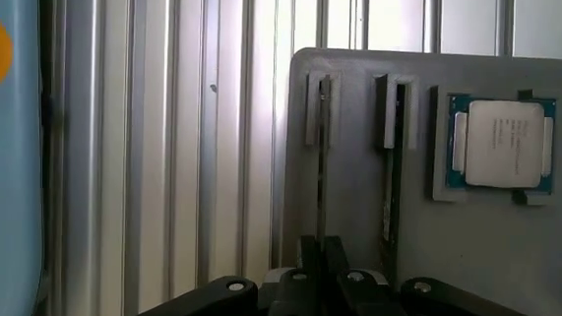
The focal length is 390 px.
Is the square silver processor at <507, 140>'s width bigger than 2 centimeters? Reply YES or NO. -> YES
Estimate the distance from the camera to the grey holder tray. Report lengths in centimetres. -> 20.0 centimeters
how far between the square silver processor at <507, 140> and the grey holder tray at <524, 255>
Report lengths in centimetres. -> 6.4 centimeters
